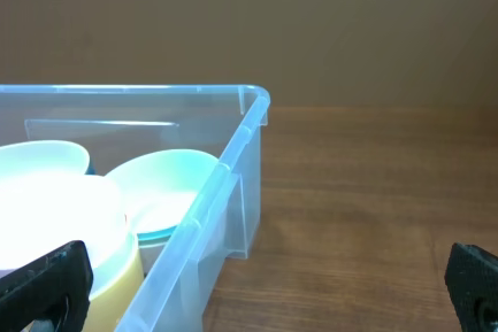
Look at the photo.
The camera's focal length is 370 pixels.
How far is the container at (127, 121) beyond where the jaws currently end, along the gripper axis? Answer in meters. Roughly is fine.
approx. 0.28 meters
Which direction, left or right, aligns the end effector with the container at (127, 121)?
left
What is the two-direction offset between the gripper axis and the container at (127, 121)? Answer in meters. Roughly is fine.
0.16 meters to the left; 0.09 meters down
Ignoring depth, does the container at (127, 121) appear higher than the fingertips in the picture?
yes
